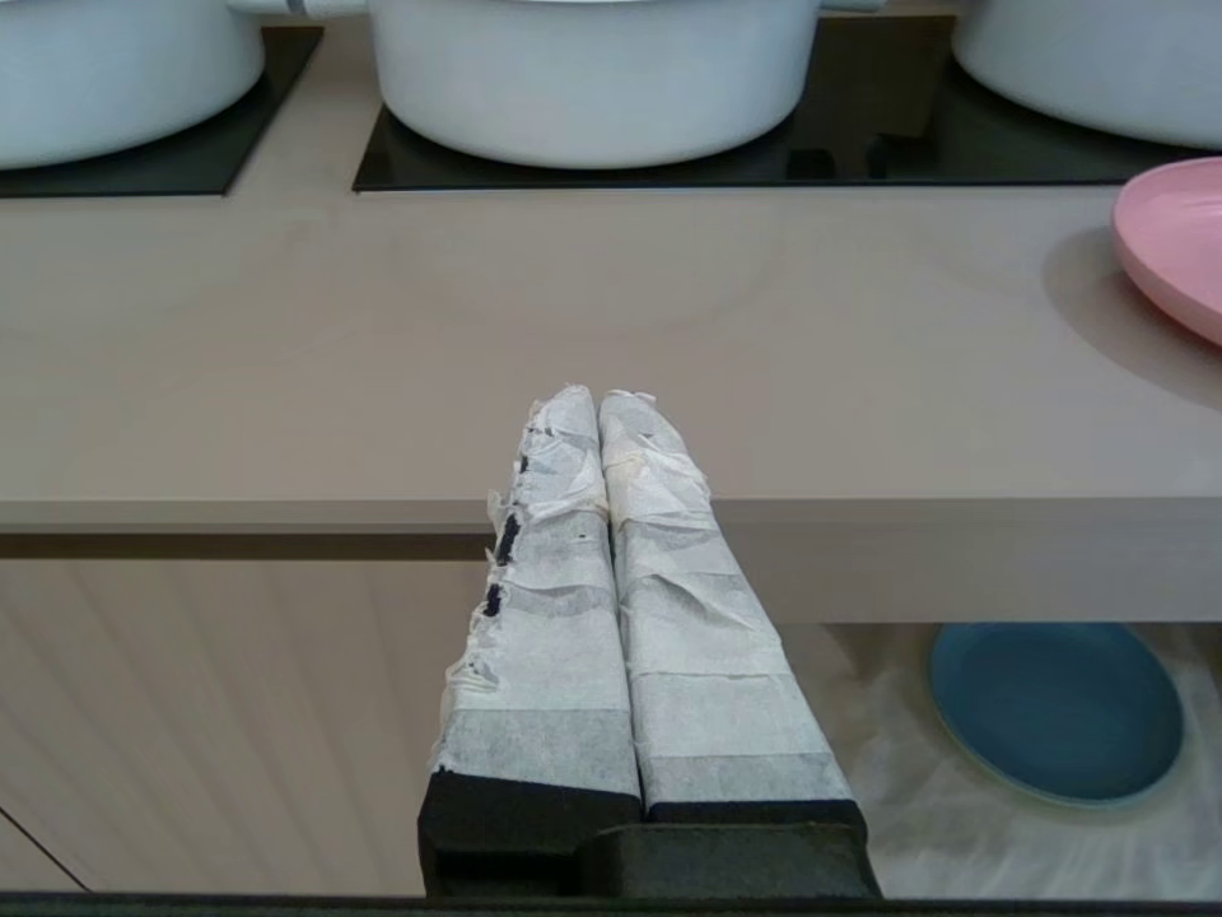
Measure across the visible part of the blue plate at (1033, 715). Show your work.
True size ≈ 18.8 cm
Edge pixels: (940, 715), (1183, 715)
Apparent size = 1183 − 940 = 243 px
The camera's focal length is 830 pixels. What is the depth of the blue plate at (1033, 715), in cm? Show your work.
Distance = focal length × true size ÷ apparent size = 830 × 18.8 ÷ 243 = 64.2 cm
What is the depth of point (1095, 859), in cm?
58.8
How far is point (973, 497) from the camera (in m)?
0.304
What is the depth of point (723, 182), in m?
0.460
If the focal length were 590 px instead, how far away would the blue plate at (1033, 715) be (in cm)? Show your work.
Distance = focal length × true size ÷ apparent size = 590 × 18.8 ÷ 243 = 45.6 cm
